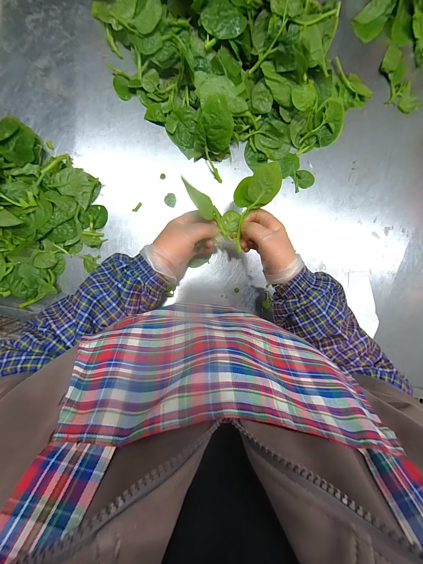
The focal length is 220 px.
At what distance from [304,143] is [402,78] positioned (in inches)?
10.10

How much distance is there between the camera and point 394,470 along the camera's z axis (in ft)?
0.478

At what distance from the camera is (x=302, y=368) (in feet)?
0.703

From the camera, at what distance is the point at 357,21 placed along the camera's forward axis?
46.0 cm

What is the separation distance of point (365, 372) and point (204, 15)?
61.8 centimetres

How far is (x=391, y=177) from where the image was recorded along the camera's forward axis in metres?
0.486

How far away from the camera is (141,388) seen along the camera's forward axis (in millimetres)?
174

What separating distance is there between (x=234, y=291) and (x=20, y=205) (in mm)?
422

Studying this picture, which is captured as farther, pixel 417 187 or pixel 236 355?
pixel 417 187

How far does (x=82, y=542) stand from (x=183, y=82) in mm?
573

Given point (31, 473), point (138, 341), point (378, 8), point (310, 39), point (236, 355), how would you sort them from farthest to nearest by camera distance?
1. point (378, 8)
2. point (310, 39)
3. point (138, 341)
4. point (236, 355)
5. point (31, 473)

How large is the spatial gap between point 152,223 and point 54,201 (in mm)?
172

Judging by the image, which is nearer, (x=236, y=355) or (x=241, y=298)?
(x=236, y=355)

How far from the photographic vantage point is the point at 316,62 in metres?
0.398

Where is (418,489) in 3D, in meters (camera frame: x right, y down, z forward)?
(0.133, 0.134, 0.144)

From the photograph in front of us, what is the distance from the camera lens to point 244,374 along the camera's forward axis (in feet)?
0.579

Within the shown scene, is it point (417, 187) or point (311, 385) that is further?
point (417, 187)

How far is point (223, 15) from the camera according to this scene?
0.374 meters

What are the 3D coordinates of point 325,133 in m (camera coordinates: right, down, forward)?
(0.232, -0.300, 0.452)

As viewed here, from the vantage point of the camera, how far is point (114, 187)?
43.8 centimetres

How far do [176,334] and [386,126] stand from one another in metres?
0.608

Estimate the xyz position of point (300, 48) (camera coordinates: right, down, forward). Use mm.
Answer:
(153, -401, 383)

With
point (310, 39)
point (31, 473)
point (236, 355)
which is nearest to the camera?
point (31, 473)
